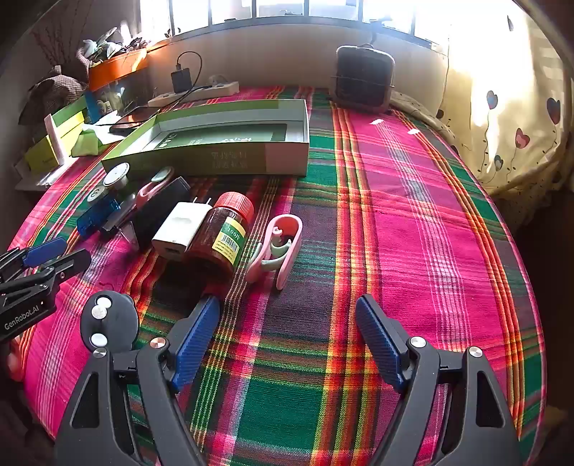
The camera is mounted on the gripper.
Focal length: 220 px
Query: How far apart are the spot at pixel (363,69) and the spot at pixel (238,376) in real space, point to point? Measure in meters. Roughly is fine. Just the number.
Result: 0.46
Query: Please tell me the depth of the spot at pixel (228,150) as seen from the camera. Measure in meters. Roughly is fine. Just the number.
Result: 0.18
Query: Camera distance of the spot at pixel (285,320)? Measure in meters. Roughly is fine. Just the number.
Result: 0.12
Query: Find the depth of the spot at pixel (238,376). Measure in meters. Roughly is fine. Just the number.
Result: 0.10
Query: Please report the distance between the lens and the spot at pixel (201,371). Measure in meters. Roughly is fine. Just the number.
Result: 0.10
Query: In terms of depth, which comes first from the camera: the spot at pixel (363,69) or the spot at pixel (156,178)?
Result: spot at pixel (156,178)
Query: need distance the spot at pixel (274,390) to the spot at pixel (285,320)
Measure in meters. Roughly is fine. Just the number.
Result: 0.04
